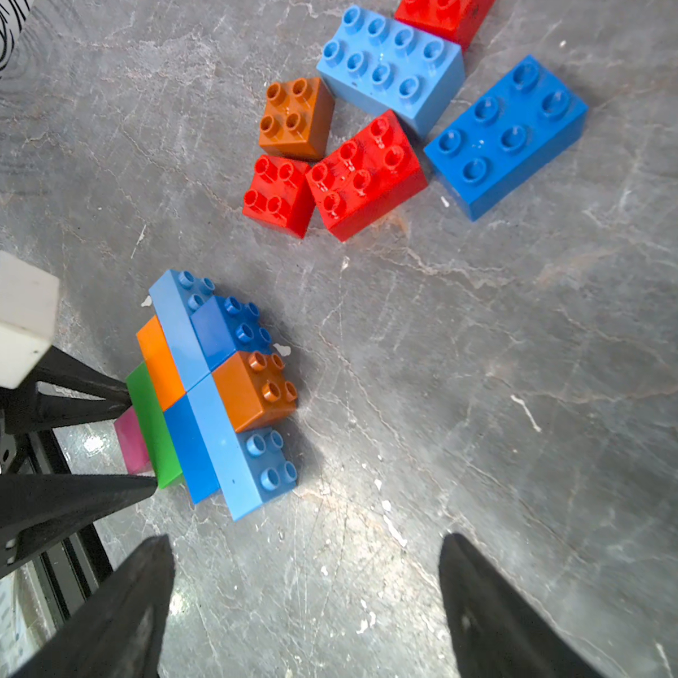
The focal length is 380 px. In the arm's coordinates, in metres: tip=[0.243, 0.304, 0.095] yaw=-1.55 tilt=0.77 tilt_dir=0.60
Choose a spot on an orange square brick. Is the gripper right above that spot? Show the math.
Orange square brick: at (297, 118)
Spot straight below the gripper: (396, 488)
Offset right in the image ≈ -0.039 m
Offset up in the image ≈ 0.167 m
Image right, in the arm's axes = (cos(yaw), sin(yaw)) = (cos(-1.55), sin(-1.55)) = (0.021, -1.000)
Image up, in the arm's axes = (-sin(yaw), cos(yaw)) = (1.000, 0.021)
Move = offset right · image right + offset up · image up = -0.039 · (0.021, -1.000) + 0.167 · (1.000, 0.021) = (0.166, 0.043) m
Goal = tip + move = (0.243, 0.304) + (0.166, 0.043) = (0.409, 0.347) m
Length of the move = √(0.166² + 0.043²) = 0.171 m
Lined up (within 0.02 m)? 0.171 ≥ 0.02, so no
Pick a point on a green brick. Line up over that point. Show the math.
Green brick: at (142, 394)
Spot straight below the gripper: (396, 488)
Offset right in the image ≈ -0.134 m
Offset up in the image ≈ 0.039 m
Image right, in the arm's axes = (cos(yaw), sin(yaw)) = (cos(-1.55), sin(-1.55)) = (0.021, -1.000)
Image up, in the arm's axes = (-sin(yaw), cos(yaw)) = (1.000, 0.021)
Move = offset right · image right + offset up · image up = -0.134 · (0.021, -1.000) + 0.039 · (1.000, 0.021) = (0.036, 0.135) m
Goal = tip + move = (0.243, 0.304) + (0.036, 0.135) = (0.279, 0.439) m
Length of the move = √(0.036² + 0.135²) = 0.140 m
Lined up before moving (within 0.02 m)? 0.140 ≥ 0.02, so no
